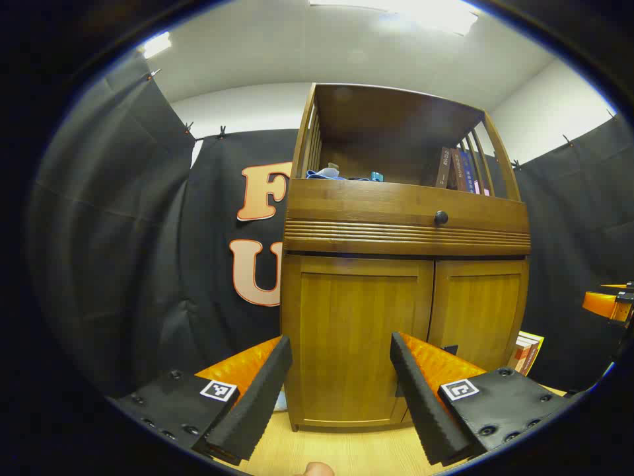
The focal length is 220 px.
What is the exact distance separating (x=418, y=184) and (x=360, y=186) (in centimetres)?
51.6

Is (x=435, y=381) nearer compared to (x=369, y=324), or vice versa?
(x=435, y=381)

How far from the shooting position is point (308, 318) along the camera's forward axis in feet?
1.120

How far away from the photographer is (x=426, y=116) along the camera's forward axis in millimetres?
543

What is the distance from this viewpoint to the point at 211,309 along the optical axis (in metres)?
0.844

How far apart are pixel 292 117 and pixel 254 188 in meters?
0.608

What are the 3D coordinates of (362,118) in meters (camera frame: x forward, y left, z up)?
(0.622, -0.151, 0.479)

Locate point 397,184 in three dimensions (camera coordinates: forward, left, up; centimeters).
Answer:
(35.8, -14.8, 11.4)

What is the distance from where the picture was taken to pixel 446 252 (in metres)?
0.323

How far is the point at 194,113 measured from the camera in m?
1.121

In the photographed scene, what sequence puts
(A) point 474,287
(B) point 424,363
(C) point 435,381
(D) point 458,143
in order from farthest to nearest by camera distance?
(D) point 458,143
(A) point 474,287
(B) point 424,363
(C) point 435,381

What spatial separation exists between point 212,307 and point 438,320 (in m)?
0.908

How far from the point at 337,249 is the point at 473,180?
1.832 feet

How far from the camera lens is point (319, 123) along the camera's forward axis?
0.673 metres

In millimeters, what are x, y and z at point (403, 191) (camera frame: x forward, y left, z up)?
(353, -157, 98)

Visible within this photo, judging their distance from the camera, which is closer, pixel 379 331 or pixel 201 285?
pixel 379 331

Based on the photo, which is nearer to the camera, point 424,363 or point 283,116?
point 424,363

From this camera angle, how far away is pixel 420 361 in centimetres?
9.1

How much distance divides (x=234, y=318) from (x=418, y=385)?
37.39 inches

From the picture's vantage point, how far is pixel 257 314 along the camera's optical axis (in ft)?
2.752

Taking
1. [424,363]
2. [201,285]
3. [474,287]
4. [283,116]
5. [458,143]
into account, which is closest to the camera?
[424,363]

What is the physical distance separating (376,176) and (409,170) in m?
0.247

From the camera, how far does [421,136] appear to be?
65.6 centimetres
